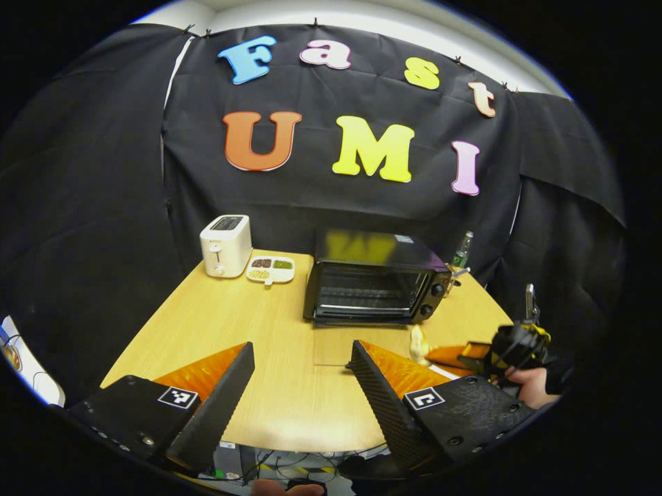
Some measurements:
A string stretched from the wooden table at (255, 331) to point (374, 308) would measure 281 millimetres.
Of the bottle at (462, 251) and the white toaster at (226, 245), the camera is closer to the white toaster.
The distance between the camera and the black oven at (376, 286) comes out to 549 millimetres.
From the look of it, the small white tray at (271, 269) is 656 millimetres from the camera.
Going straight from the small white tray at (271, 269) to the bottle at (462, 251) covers 678 millimetres.
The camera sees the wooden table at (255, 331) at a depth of 431 millimetres.
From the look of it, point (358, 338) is 457 millimetres from the camera.
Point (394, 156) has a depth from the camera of 796 millimetres.
